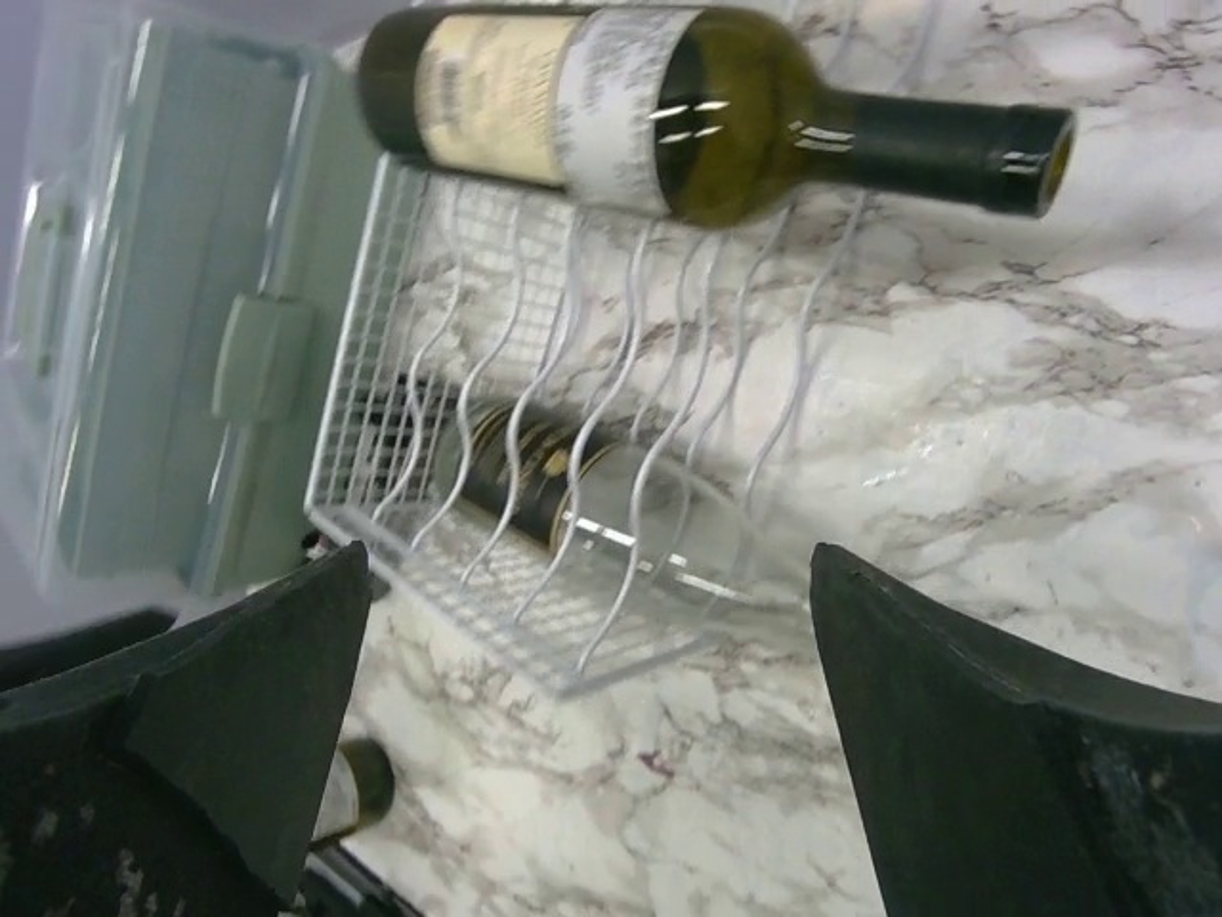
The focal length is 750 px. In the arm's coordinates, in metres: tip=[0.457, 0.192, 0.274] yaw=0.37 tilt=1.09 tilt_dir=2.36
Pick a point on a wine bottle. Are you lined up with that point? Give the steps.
Wine bottle: at (694, 115)
Going straight down, the gripper lands at: (946, 531)
Error right in the picture ~ -0.025 m
Error up in the picture ~ 0.137 m
Picture right, in the arm's axes = (cos(yaw), sin(yaw)) = (cos(0.37), sin(0.37)) = (0.932, 0.362)
Picture up, in the arm's axes = (-sin(yaw), cos(yaw)) = (-0.362, 0.932)
Move = error right * picture right + error up * picture up = -0.025 * (0.932, 0.362) + 0.137 * (-0.362, 0.932) = (-0.073, 0.119) m
Goal = tip + move = (0.457, 0.192) + (-0.073, 0.119) = (0.384, 0.311) m
Length of the move = sqrt((-0.073)**2 + 0.119**2) = 0.140 m
Lined up (within 0.02 m)? 0.140 >= 0.02, so no
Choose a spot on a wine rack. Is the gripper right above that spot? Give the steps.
Wine rack: at (478, 281)
Going straight down, the gripper lands at: (946, 531)
Error right in the picture ~ -0.317 m
Error up in the picture ~ 0.183 m
Picture right, in the arm's axes = (cos(yaw), sin(yaw)) = (cos(0.37), sin(0.37)) = (0.932, 0.362)
Picture up, in the arm's axes = (-sin(yaw), cos(yaw)) = (-0.362, 0.932)
Move = error right * picture right + error up * picture up = -0.317 * (0.932, 0.362) + 0.183 * (-0.362, 0.932) = (-0.362, 0.056) m
Goal = tip + move = (0.457, 0.192) + (-0.362, 0.056) = (0.095, 0.248) m
Length of the move = sqrt((-0.362)**2 + 0.056**2) = 0.366 m
Lined up (within 0.02 m)? 0.366 >= 0.02, so no
